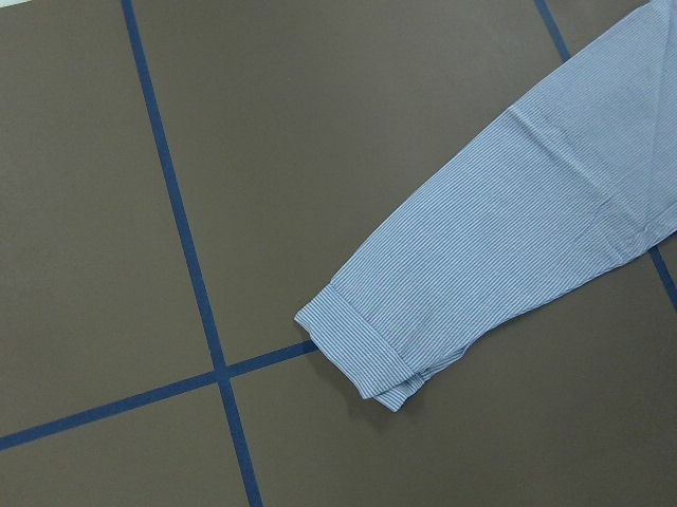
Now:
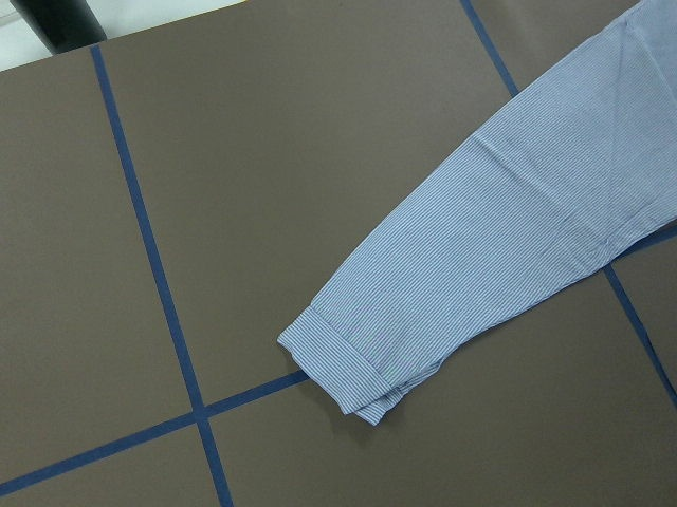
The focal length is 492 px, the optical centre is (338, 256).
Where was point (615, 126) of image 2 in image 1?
[659, 108]
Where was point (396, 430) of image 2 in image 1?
[415, 413]
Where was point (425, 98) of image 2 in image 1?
[461, 69]
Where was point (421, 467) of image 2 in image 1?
[440, 453]
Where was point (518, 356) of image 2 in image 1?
[546, 343]
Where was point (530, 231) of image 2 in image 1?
[565, 214]
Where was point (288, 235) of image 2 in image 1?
[311, 205]
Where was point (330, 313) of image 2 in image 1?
[351, 292]
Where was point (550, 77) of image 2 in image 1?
[594, 53]
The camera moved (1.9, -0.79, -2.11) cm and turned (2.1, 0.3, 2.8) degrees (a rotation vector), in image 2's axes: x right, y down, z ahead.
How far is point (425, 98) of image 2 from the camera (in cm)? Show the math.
Same point in image 1: (461, 69)
Lens distortion: small
Corrected for the turn = (461, 69) rotated by (-2.1, -0.3, -2.8) degrees = (448, 84)
Shift in x = 448 - 425 = 23 px
Pixels from centre = 448 - 338 = 110 px
Depth = (focal length · move right - pixels from centre · move ahead) / shift = (492 · 1.9 - 110 · (-2.11)) / 23 = (934.8 - (-232.1)) / 23 = 1166.9 / 23 = 50.7 cm
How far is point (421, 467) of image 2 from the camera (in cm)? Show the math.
Same point in image 1: (440, 453)
Lens distortion: small
Corrected for the turn = (440, 453) rotated by (-2.1, -0.3, -2.8) degrees = (449, 469)
Shift in x = 449 - 421 = 28 px
Pixels from centre = 449 - 338 = 111 px
Depth = (focal length · move right - pixels from centre · move ahead) / shift = (492 · 1.9 - 111 · (-2.11)) / 28 = (934.8 - (-234.21)) / 28 = 1169.01 / 28 = 41.8 cm
